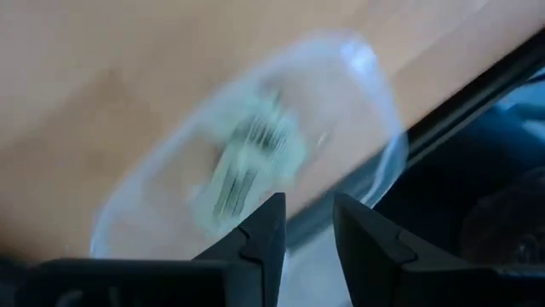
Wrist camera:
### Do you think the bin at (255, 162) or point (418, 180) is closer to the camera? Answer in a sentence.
The bin at (255, 162) is nearer.

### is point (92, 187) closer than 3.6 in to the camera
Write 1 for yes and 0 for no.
0

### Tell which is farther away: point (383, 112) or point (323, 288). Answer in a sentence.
Point (323, 288) lies farther out.

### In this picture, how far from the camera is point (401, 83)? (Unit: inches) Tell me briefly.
Looks like 7.2 in.

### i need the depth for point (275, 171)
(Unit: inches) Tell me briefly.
Depth: 7.0 in.

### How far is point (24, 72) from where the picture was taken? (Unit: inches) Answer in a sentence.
I'd say 4.6 in.

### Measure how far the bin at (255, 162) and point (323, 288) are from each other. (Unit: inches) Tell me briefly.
Somewhere around 5.9 in.

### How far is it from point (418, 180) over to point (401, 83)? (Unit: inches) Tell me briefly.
4.2 in or so.

